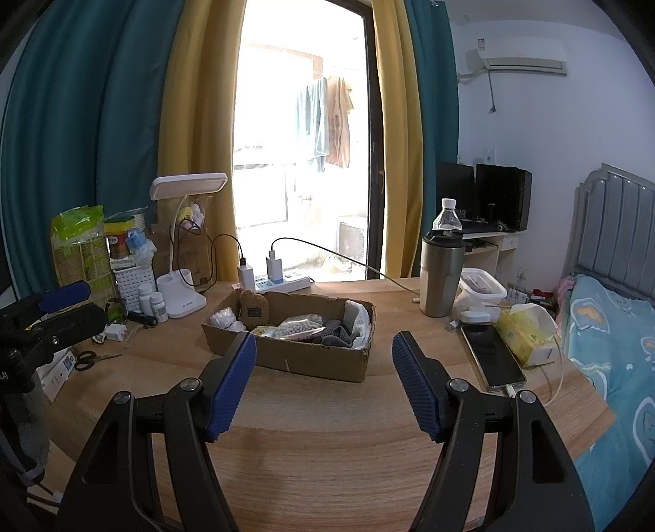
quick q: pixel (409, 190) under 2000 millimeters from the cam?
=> Yes
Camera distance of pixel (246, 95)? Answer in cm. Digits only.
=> 149.3
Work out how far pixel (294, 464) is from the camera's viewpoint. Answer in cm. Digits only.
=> 20.9
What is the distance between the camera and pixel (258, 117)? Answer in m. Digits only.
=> 1.606
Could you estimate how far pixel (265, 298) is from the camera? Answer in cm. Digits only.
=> 45.3
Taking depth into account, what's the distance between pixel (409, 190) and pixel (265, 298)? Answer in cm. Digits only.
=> 89.8
